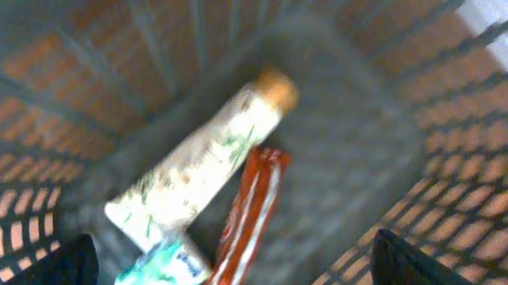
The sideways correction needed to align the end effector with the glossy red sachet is 0.3 inches to the right.
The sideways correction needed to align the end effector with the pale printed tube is 1.4 inches to the left.
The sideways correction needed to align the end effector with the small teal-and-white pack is 2.7 inches to the left.
